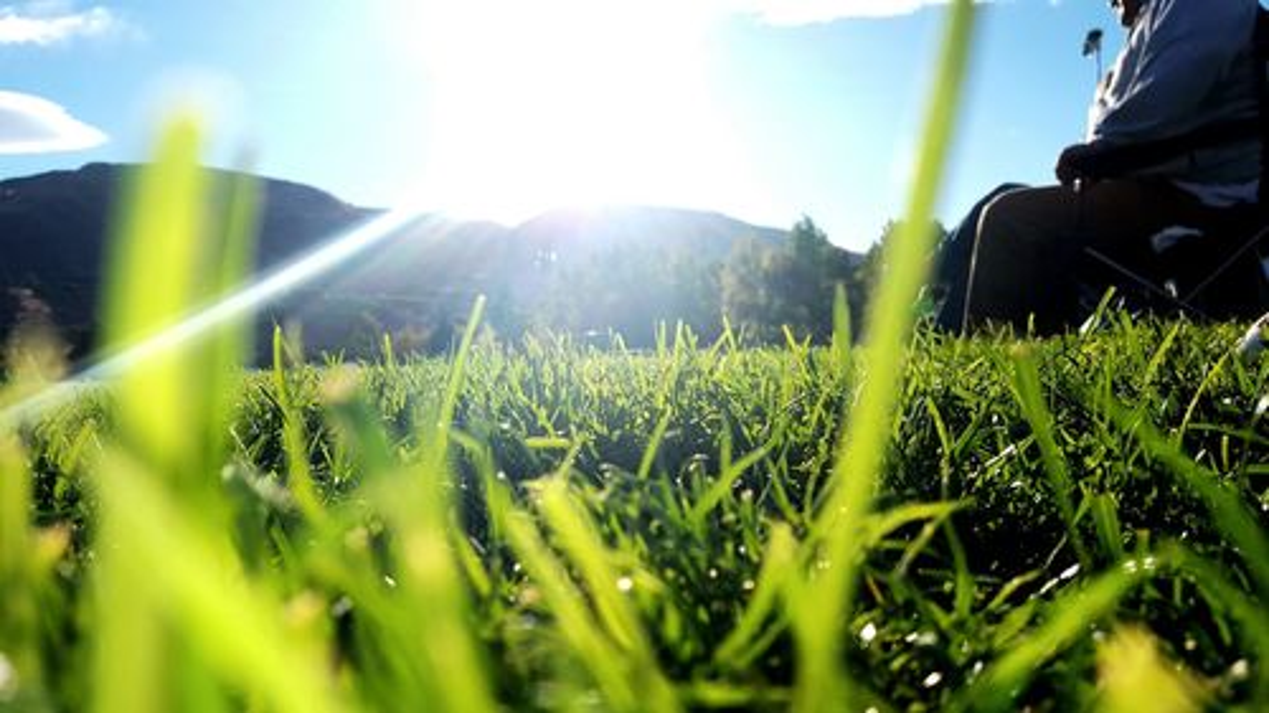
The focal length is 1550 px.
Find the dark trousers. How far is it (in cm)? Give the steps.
Position in the image: (1052, 247)
Endpoints: (947, 293), (1189, 194)
Size in pixels = √((1189 - 947)² + (293 - 194)²) = 261 px
Physical size ≈ 60.0 cm
Depth = focal length · physical size / size in pixels = 1550 · 60.0 / 261 = 356.3 cm
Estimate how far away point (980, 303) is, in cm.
358.2
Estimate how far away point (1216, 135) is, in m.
3.401
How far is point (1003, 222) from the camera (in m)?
3.559
